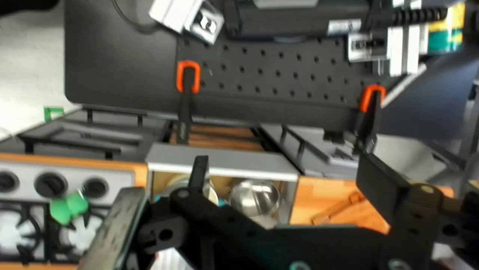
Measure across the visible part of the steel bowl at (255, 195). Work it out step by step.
Physical size ≈ 12.7 cm
Opposite edges: (229, 198), (280, 201)
Size in pixels = √((280 - 229)² + (201 - 198)²) = 51 px
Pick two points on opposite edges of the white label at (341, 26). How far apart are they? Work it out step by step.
Physical size ≈ 4.0 cm
Opposite edges: (327, 28), (361, 25)
Size in pixels = √((361 - 327)² + (28 - 25)²) = 34 px
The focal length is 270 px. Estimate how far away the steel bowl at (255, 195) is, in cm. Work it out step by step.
Distance from the camera = focal length × physical size / size in pixels = 270 × 12.7 / 51 = 67.2 cm
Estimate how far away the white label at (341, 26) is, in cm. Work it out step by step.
Distance from the camera = focal length × physical size / size in pixels = 270 × 4.0 / 34 = 31.8 cm
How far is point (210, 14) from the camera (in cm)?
35.3
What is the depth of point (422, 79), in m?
0.43
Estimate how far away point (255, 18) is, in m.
0.33
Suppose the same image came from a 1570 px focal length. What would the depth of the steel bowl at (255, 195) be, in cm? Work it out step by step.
Distance from the camera = focal length × physical size / size in pixels = 1570 × 12.7 / 51 = 391.0 cm
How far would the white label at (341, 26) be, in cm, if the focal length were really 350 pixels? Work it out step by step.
Distance from the camera = focal length × physical size / size in pixels = 350 × 4.0 / 34 = 41.2 cm
